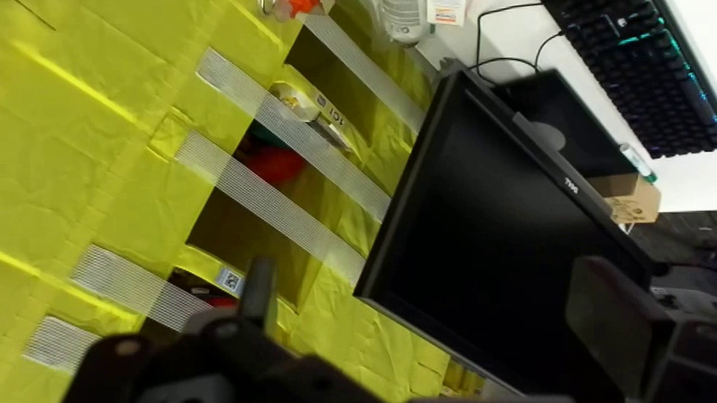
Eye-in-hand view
Tell me the distance from the viewpoint to the spot at (219, 255).
a. 764 millimetres
b. 353 millimetres
a

Depth estimate for the spot at (584, 336), please.
a. 156 millimetres
b. 78 millimetres
c. 310 millimetres
a

Please report the distance between the lens and the spot at (654, 345).
a. 265 millimetres
b. 125 millimetres
b

what is distance of the spot at (491, 31) to the camera
a. 1524 millimetres
b. 912 millimetres
b

Is the distance from the camera to the spot at (611, 329) greater than the distance to the spot at (344, 23)?
a. No
b. Yes
a

